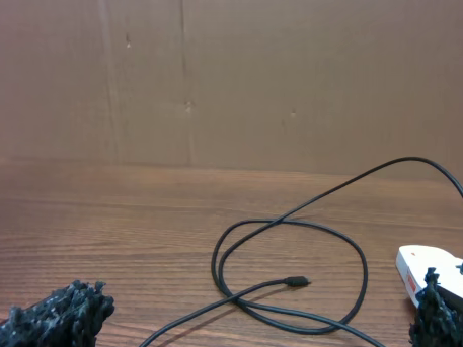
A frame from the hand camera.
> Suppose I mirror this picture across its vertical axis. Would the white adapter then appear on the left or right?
Left.
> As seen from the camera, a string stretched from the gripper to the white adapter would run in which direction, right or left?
Right.
